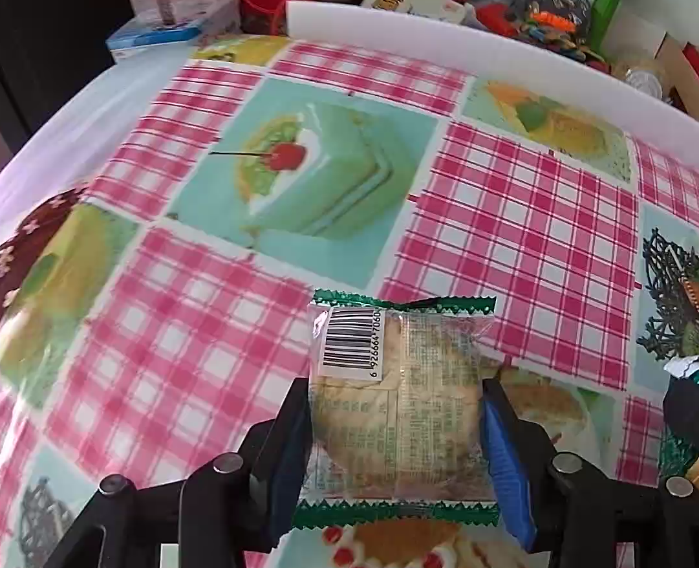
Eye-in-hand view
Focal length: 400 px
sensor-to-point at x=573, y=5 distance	34.5 cm
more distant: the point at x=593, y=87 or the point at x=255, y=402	the point at x=593, y=87
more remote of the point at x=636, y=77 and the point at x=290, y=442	the point at x=636, y=77
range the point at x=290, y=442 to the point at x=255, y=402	6.9 cm
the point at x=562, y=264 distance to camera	17.7 cm
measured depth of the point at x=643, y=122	22.7 cm
